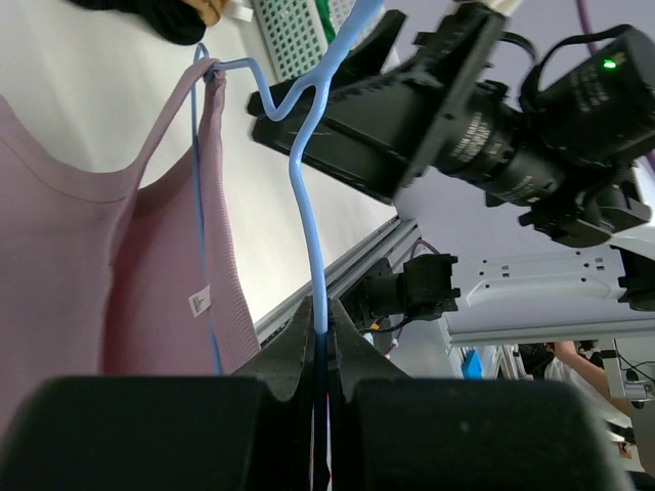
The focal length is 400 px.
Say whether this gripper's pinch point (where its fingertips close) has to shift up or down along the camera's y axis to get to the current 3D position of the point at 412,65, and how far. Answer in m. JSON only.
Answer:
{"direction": "up", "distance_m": 0.106}

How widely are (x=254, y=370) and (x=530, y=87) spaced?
24.2cm

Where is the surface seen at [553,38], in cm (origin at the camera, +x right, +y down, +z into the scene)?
(38.0, -35.7, 66.8)

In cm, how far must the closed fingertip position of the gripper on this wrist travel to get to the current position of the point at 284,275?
34.6

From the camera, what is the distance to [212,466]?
0.029 metres

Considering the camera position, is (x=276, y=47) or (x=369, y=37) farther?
(x=276, y=47)

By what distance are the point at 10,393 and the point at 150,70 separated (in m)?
0.296

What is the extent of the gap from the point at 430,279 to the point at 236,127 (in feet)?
1.044

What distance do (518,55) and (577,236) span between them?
54.9 centimetres

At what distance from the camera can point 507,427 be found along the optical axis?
3.1cm

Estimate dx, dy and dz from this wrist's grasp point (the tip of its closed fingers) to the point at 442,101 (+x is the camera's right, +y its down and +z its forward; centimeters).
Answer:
(5.7, -9.1, 4.4)

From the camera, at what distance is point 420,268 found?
559mm

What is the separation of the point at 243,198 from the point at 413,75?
301 millimetres

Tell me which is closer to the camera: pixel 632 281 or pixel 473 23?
pixel 473 23

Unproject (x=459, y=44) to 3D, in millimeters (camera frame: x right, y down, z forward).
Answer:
(61, -96, 184)

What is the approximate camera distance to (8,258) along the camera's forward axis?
0.261m

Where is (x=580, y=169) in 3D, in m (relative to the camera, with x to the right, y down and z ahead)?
(0.163, -0.052, 0.256)

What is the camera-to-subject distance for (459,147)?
240 millimetres

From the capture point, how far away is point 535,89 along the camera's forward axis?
0.238m

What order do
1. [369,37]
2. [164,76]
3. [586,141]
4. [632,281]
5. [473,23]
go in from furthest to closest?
1. [632,281]
2. [164,76]
3. [369,37]
4. [586,141]
5. [473,23]

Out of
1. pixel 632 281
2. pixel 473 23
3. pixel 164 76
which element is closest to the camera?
pixel 473 23

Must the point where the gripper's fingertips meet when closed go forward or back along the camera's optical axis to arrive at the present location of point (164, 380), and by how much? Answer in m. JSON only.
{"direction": "back", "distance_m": 0.116}

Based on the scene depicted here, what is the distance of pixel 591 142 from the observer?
22.5 centimetres

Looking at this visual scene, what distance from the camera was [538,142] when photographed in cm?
24.6

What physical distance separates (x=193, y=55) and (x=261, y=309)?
28.7 centimetres

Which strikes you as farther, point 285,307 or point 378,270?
point 378,270

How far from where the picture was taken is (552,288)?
1.597 feet
